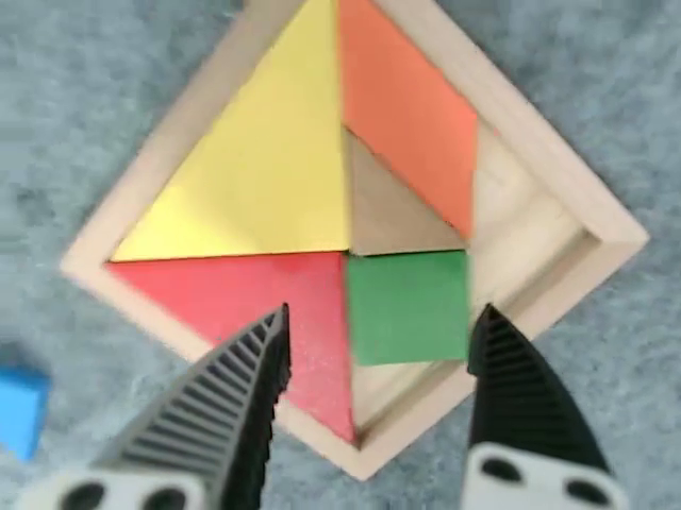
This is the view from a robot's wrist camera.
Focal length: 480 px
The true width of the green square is 3.7 cm.
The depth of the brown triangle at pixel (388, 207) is 13.7 cm.
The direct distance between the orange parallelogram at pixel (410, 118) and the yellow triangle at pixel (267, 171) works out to 4.2 cm.
